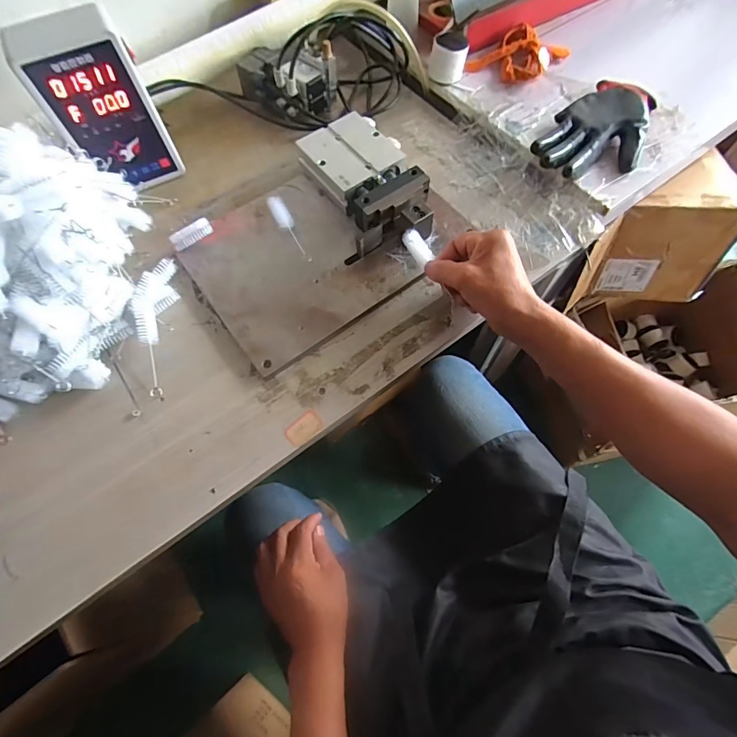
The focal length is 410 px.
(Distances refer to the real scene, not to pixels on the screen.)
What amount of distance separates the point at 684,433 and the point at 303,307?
1.247ft

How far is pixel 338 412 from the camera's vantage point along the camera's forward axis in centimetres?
43.4

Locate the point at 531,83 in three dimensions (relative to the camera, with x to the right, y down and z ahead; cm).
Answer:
(24.5, -42.8, 62.1)

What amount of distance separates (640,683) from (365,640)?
0.952 feet

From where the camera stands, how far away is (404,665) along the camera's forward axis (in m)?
0.42

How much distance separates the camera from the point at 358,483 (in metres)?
1.06

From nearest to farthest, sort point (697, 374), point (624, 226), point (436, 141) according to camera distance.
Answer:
point (436, 141) < point (624, 226) < point (697, 374)

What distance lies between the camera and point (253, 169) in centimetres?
59.3

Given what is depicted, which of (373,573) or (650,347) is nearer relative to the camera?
(373,573)

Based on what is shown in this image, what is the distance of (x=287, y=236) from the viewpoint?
0.51 metres

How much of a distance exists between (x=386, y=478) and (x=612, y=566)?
2.067 ft

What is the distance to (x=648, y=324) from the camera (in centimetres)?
112.6

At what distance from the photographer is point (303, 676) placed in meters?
0.40

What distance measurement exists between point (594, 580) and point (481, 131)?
59.0 cm

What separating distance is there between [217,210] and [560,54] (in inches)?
22.81

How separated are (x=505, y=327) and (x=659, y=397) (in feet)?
0.46

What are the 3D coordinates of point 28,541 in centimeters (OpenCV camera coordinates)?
(-32.2, 16.4, 39.3)

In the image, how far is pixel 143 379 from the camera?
17.89 inches

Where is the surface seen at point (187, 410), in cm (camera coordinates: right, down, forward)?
(-19.3, 4.5, 44.1)

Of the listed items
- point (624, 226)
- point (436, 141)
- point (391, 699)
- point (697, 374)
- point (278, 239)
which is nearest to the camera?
point (391, 699)

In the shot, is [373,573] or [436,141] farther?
[436,141]

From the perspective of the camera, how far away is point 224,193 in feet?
1.90

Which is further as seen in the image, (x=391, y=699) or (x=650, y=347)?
(x=650, y=347)
